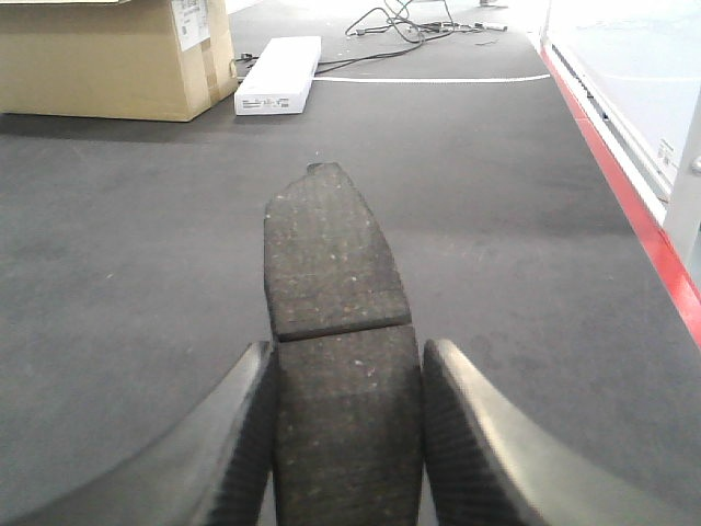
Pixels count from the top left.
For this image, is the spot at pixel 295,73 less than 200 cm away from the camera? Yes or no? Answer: Yes.
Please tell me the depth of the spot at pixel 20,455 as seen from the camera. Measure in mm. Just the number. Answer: 402
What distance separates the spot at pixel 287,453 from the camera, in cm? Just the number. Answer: 11
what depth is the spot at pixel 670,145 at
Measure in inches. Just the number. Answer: 27
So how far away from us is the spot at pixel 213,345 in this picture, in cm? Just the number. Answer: 50
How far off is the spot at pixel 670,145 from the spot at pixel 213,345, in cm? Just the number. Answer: 59
